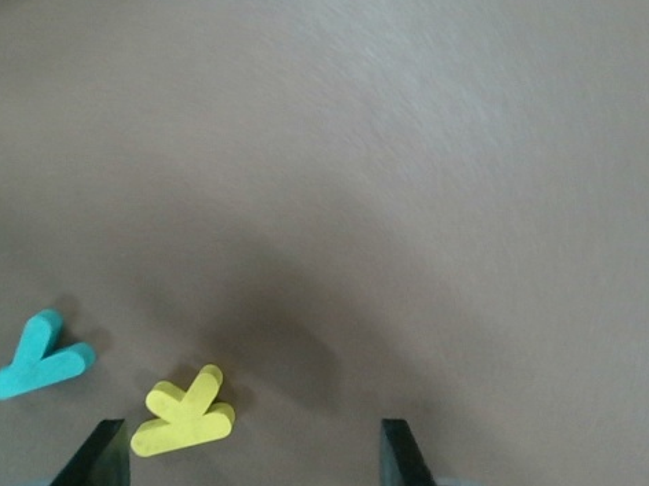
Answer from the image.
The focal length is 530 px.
From where the picture was taken, the spot at pixel [637, 50] is about 15.7 centimeters away.
The depth of the spot at pixel [565, 8] is 15.5 centimeters.
The distance between the lens and the spot at pixel [629, 398] is 17.2 centimeters.
